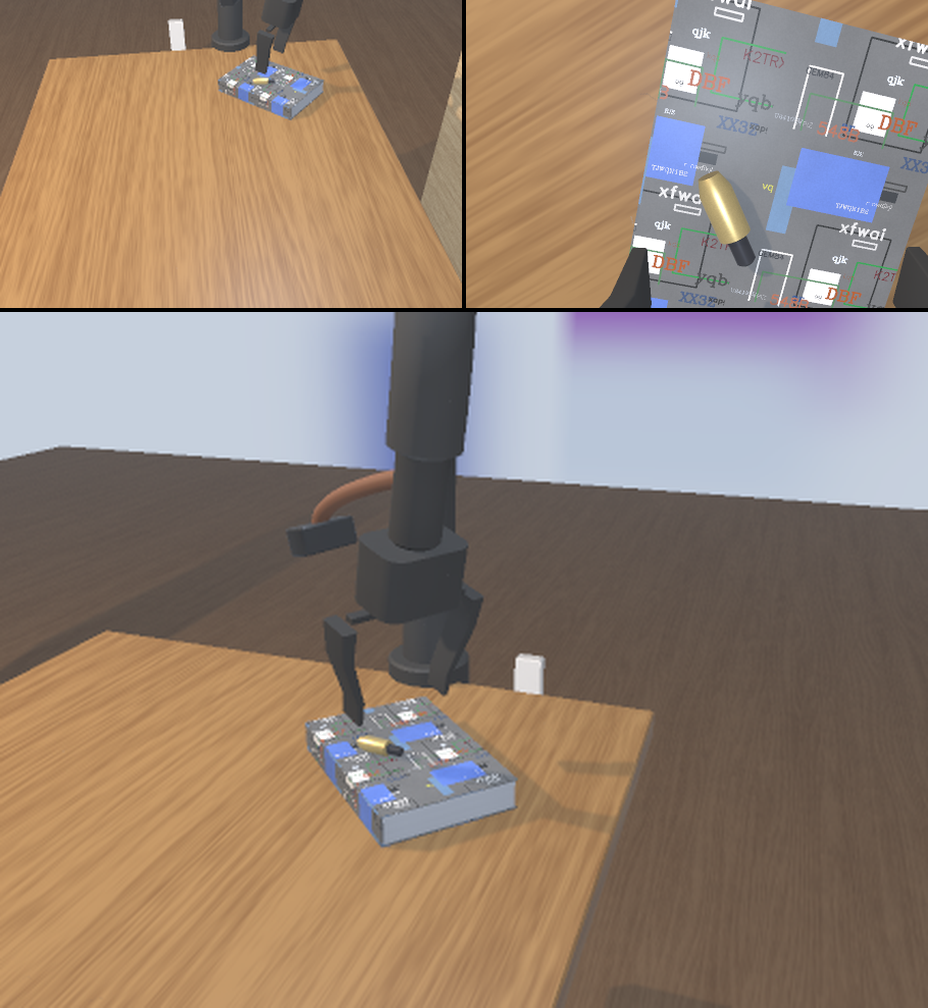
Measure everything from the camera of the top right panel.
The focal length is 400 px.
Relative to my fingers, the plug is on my left.
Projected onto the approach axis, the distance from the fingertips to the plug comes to 1.3 inches.
